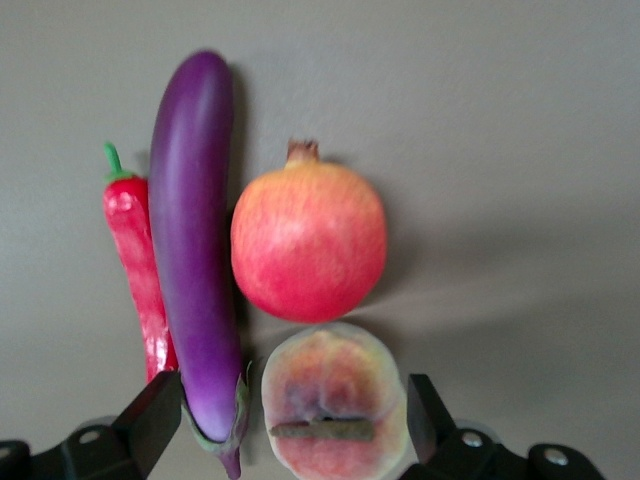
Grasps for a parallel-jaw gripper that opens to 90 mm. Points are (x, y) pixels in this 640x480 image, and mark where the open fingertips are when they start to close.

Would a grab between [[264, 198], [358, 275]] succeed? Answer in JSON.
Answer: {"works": false, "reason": "too_narrow"}

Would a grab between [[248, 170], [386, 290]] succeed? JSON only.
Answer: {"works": true}

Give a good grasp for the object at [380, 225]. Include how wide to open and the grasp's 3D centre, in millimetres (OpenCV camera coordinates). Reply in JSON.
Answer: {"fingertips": [[261, 161], [358, 316]], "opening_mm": 90, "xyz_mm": [-6, -1, 190]}

